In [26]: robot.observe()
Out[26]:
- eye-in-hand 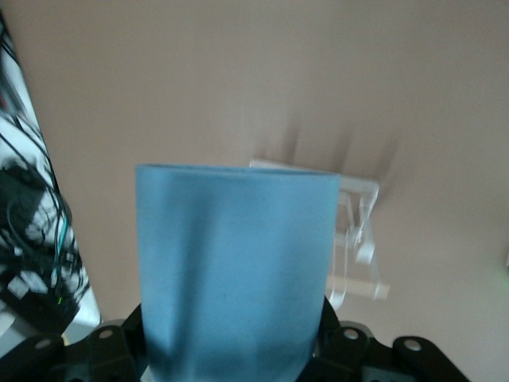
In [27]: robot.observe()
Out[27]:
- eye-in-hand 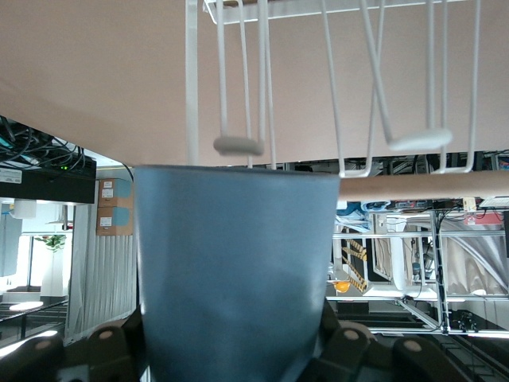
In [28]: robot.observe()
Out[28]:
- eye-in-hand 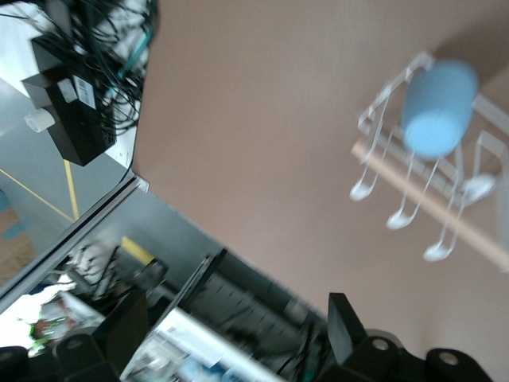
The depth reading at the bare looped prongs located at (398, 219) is 0.413 m.
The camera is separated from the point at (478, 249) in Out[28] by 0.577 m.
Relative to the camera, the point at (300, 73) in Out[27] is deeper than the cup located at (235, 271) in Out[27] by 0.293 m.
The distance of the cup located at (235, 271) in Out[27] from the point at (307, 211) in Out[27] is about 0.028 m.
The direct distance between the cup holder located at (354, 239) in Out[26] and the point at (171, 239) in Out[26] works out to 0.570 m.
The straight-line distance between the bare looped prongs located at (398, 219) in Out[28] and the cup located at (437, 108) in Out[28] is 0.162 m.
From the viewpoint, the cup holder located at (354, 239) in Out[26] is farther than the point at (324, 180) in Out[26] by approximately 0.520 m.
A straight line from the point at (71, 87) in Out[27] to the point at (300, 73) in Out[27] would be 0.303 m long.
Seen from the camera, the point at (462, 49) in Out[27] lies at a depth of 0.337 m.
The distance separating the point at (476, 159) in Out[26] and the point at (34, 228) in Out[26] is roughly 0.922 m.
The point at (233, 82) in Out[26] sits 0.471 m from the camera.
